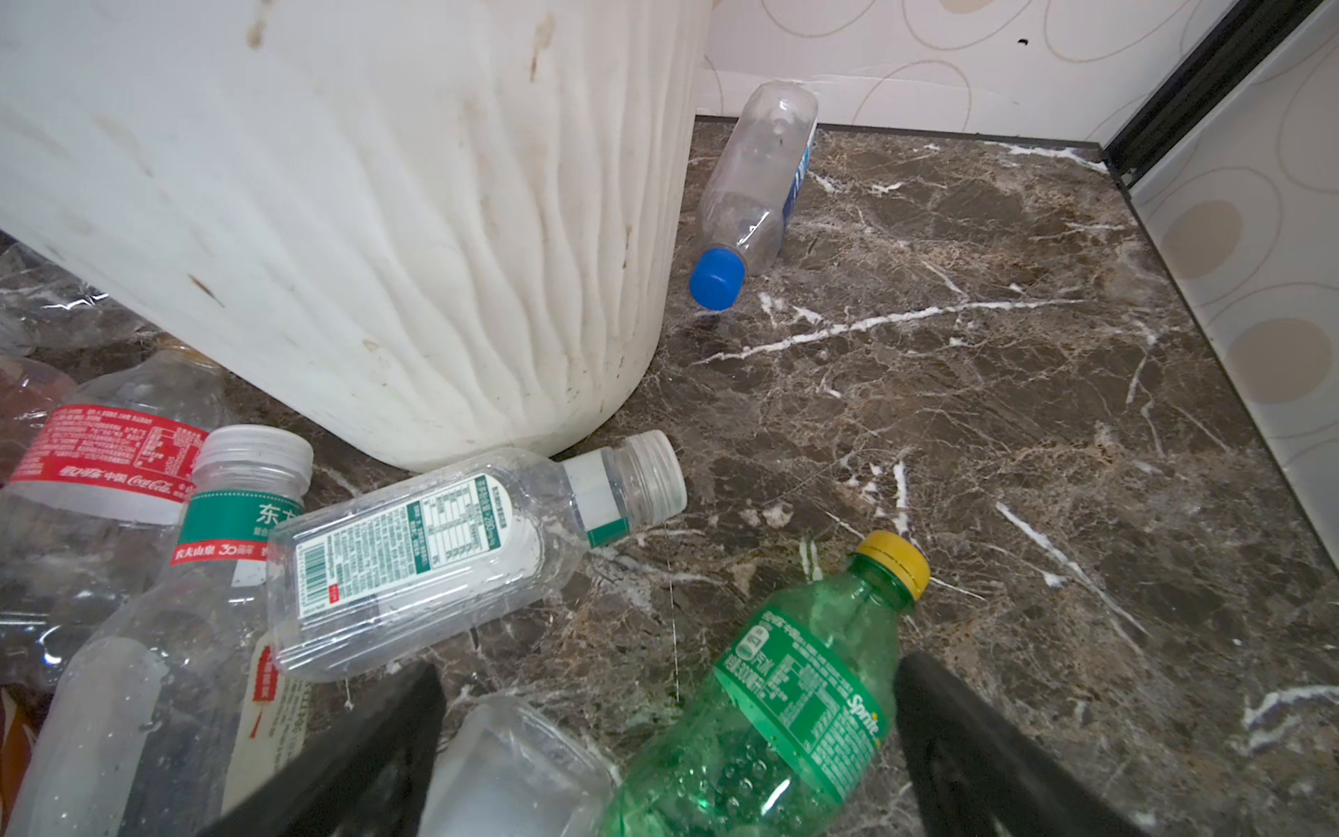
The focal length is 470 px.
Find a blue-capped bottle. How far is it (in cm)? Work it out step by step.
Location: (750, 196)
Edges: (709, 181), (792, 210)
Size in the image = √((792 - 709)² + (210 - 181)²) = 88 px
Real size ≈ 5.3 cm
Distance = focal length × real size / size in the image = 470 × 5.3 / 88 = 28.3 cm
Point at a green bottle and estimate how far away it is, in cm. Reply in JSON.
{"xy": [755, 768], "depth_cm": 15.5}
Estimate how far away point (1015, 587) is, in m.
0.24
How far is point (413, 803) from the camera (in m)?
0.09
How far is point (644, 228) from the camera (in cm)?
16.7
